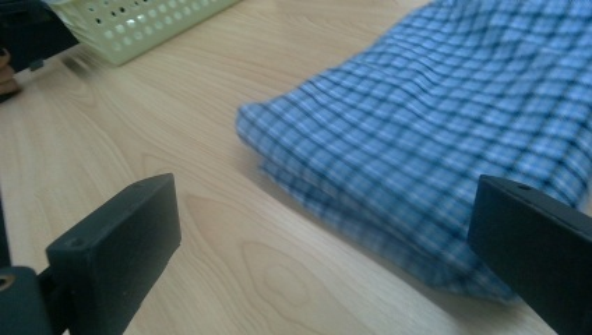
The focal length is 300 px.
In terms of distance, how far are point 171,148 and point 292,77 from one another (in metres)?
0.12

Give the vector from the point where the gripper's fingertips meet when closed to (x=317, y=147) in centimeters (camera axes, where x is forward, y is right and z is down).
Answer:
(3.0, 0.2, -1.6)

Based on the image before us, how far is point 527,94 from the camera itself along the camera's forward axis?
0.436 feet

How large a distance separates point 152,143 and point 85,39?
27.9 centimetres

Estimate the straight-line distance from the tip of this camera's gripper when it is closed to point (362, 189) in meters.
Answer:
0.02

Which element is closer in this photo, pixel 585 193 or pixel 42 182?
pixel 585 193

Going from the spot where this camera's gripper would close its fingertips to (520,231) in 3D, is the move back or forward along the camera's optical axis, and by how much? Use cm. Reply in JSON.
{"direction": "back", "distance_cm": 4.0}

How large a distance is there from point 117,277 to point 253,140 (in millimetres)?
111

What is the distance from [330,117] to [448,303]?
0.10m

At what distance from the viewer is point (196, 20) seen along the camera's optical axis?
1.396 feet

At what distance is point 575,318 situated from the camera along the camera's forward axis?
0.198 feet

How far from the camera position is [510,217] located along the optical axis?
0.07 metres

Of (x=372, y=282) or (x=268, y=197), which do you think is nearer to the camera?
(x=372, y=282)

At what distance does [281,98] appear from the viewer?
16.8 cm

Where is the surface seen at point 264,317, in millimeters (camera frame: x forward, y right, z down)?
(125, -13, 62)

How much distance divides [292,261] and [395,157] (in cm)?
6.6

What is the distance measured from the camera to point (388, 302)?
0.12 metres

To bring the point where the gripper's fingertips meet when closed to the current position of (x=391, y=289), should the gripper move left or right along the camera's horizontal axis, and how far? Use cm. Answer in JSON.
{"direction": "right", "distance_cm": 3.0}

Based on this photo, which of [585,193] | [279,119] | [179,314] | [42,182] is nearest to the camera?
[585,193]

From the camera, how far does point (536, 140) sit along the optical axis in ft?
0.38

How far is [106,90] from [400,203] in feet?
1.17

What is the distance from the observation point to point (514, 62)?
15.5cm

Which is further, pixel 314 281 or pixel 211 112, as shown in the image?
pixel 211 112

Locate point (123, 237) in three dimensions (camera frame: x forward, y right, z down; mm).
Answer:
(65, -37, 15)

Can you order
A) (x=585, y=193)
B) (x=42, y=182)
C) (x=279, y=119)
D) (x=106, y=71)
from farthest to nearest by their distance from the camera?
(x=106, y=71)
(x=42, y=182)
(x=279, y=119)
(x=585, y=193)

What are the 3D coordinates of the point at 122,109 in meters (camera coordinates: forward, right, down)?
(0.297, -0.170, -0.057)

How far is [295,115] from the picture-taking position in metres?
0.16
